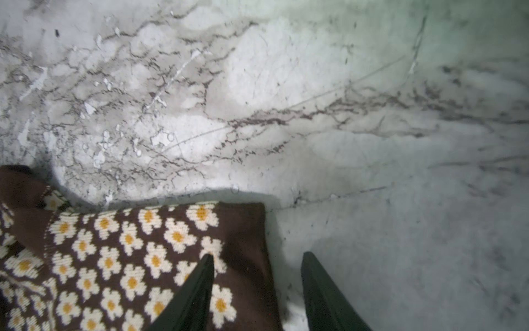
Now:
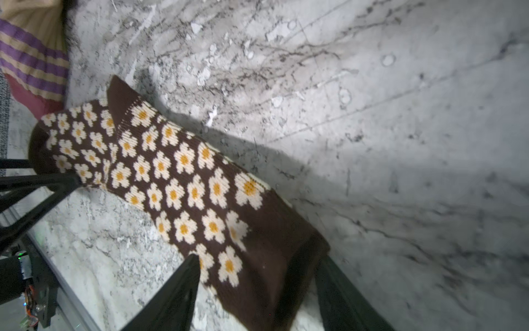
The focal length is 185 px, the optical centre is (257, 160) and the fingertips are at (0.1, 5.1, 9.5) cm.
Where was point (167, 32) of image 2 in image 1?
[61, 102]
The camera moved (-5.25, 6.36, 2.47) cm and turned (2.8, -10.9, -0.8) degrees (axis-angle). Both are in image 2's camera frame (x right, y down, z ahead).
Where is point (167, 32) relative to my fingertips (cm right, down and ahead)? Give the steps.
Match in image 1: (61, 102)
Lens distortion: small
Without the rotation = (61, 102) rotated by (-2.8, 10.9, 0.8) degrees = (126, 118)
Disparity in y = 118 − 32 = 86 px
Pixels from centre = 118 − 160 = -42 px
Depth = (focal length × move down − pixels from centre × move ahead) ÷ disparity = (185 × 6.36 − (-42) × 2.47) ÷ 86 = (1176.6 − (-103.74)) ÷ 86 = 1280.34 ÷ 86 = 14.9 cm
Right of the camera ≈ -7.2 cm
Down from the camera ≈ -9.6 cm
Offset = (right, down, depth) − fingertips = (-7.2, -9.6, 14.9) − (0.1, 5.1, 9.5) = (-7.3, -14.7, 5.4) cm
If I closed now, would that point be between the fingertips? no
